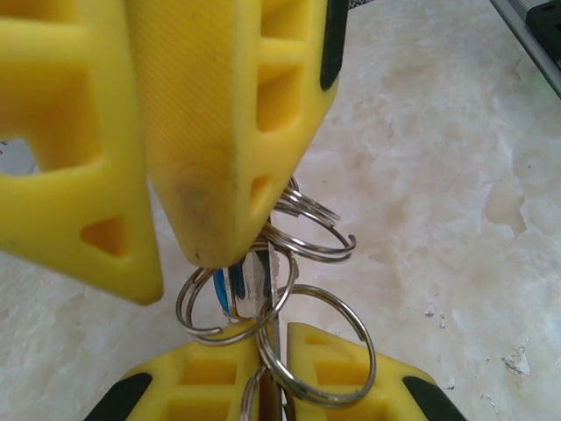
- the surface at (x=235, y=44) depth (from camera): 4.2 cm
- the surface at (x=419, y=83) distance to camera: 35.8 cm
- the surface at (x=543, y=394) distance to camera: 19.9 cm
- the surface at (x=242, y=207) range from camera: 5.3 cm
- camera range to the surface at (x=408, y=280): 26.1 cm
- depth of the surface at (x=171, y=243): 37.2 cm
